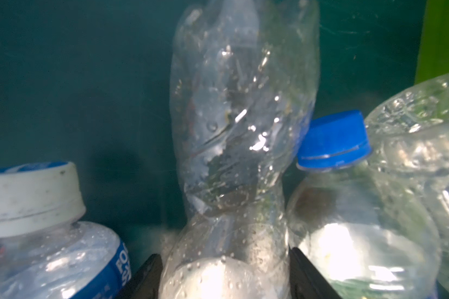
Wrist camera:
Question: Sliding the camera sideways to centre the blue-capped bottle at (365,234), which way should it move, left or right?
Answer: right

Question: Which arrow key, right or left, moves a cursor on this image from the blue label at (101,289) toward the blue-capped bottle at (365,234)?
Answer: right

